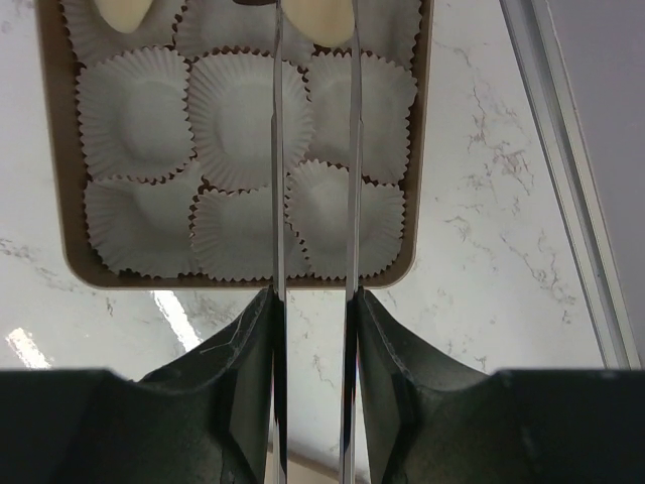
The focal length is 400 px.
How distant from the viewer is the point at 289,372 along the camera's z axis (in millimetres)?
284

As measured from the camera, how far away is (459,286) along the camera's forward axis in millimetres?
281

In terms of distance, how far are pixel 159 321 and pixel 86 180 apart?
0.338 ft

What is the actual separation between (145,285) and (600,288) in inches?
12.42

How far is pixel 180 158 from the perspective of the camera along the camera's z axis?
225 millimetres

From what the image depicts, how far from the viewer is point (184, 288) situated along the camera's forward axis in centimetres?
20.7

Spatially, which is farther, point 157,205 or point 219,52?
point 157,205

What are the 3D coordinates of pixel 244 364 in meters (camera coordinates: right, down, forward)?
(-0.015, 0.025, 0.080)

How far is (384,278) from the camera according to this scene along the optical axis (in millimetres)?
226

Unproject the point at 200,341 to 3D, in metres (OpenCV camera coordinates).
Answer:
(-0.084, 0.068, 0.274)

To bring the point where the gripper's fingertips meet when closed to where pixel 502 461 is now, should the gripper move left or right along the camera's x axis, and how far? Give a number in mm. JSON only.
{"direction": "right", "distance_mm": 19}

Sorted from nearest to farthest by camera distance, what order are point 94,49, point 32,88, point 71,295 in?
point 94,49 → point 32,88 → point 71,295

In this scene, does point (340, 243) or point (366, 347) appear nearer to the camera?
point (366, 347)

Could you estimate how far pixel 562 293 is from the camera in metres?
0.290

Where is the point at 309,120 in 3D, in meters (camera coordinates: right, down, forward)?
(-0.006, -0.069, 0.224)

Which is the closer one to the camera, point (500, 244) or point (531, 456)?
point (531, 456)

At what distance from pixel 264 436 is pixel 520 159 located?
247 mm

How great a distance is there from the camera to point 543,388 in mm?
33

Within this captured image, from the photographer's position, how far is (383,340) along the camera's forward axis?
3.72 inches

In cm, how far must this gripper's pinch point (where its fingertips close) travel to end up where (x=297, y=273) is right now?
8.2

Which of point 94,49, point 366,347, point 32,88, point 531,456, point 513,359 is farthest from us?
point 513,359

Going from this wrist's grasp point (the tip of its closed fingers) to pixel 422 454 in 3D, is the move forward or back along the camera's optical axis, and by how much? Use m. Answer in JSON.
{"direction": "back", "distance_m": 0.090}

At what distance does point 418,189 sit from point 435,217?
0.225 ft

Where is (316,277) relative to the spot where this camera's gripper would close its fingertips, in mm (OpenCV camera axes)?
(0, 0, 82)

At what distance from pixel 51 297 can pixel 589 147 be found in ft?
1.252

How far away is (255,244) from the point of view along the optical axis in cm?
25.5

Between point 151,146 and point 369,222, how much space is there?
0.138m
